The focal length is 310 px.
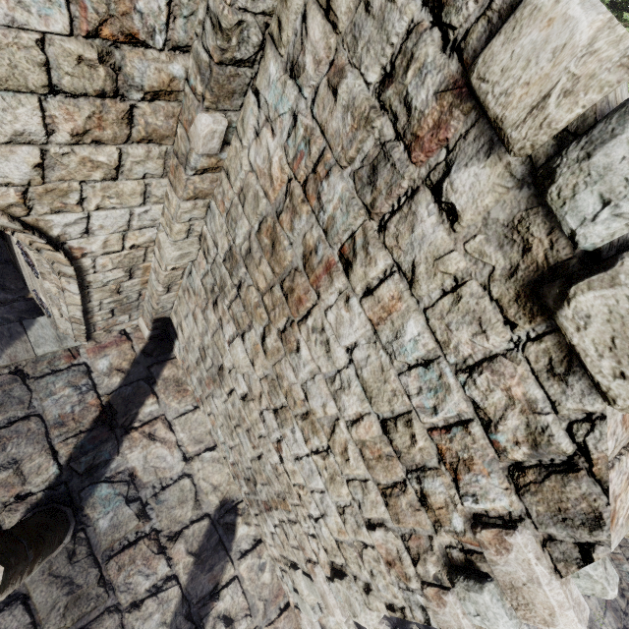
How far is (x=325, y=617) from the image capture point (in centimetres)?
549

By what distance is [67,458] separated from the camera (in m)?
5.18

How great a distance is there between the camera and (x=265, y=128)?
2580 millimetres

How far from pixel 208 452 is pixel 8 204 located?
199 inches

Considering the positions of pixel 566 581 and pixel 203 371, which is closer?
pixel 566 581

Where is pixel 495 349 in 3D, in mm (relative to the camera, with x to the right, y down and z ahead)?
(939, 181, 1629)

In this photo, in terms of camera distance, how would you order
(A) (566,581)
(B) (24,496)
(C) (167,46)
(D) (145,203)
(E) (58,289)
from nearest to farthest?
(A) (566,581), (C) (167,46), (D) (145,203), (E) (58,289), (B) (24,496)

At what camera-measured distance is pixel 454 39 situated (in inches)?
55.6

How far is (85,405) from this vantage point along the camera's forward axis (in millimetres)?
5574

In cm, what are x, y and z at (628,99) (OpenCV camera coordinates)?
(102, -70, 102)

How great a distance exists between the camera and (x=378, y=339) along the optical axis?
7.40 feet

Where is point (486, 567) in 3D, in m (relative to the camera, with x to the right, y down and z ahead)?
(1.12, 1.65, 2.04)

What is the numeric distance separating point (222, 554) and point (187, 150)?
21.2ft

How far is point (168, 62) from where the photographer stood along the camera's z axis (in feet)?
7.96

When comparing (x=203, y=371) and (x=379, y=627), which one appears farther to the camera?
(x=379, y=627)

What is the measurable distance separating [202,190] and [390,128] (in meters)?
2.32

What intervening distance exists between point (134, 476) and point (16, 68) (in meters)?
5.75

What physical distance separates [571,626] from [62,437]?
21.8ft

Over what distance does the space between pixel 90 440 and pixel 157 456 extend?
3.68 ft

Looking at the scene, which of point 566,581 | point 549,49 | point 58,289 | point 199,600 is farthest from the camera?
point 199,600

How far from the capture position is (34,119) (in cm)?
233

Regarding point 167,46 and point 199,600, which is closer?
point 167,46

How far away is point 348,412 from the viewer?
274 centimetres
